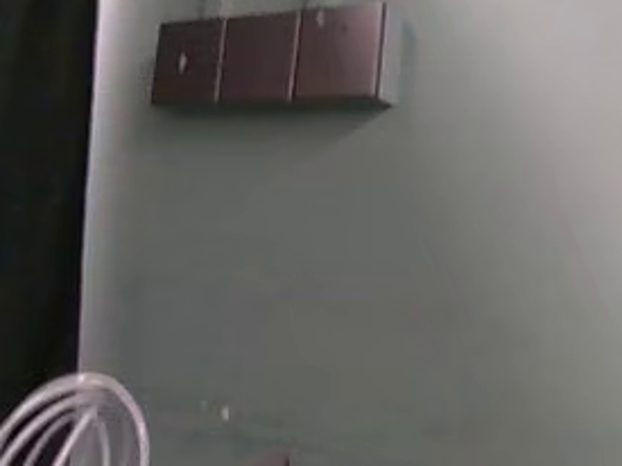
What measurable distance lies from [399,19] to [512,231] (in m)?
0.22

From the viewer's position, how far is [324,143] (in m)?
0.83

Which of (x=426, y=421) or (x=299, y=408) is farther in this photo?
(x=299, y=408)

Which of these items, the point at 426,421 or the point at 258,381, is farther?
the point at 258,381

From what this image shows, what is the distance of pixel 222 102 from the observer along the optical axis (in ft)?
2.84

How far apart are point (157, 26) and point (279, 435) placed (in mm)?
430

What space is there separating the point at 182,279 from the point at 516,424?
36.9cm

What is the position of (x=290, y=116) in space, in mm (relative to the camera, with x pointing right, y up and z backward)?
(-19, 112, -855)

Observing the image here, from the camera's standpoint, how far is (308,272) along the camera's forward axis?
2.725 feet

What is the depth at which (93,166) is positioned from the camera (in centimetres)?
90.5

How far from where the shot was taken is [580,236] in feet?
2.27

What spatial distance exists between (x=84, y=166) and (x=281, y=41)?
23.4 cm

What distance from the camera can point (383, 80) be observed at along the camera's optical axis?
0.78 meters

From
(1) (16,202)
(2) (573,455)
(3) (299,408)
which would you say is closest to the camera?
(2) (573,455)

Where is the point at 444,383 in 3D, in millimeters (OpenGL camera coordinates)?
(111, -124, -747)

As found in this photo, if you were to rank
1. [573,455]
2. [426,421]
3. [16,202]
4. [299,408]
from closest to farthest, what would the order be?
[573,455] < [426,421] < [299,408] < [16,202]

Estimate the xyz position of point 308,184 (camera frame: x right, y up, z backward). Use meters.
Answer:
(-0.001, 0.047, -0.839)

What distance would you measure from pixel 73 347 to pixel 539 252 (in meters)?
0.44

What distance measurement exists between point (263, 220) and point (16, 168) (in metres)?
0.25

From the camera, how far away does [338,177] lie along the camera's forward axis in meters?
0.82

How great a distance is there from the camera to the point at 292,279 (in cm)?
83.9

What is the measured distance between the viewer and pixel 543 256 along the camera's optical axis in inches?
27.91
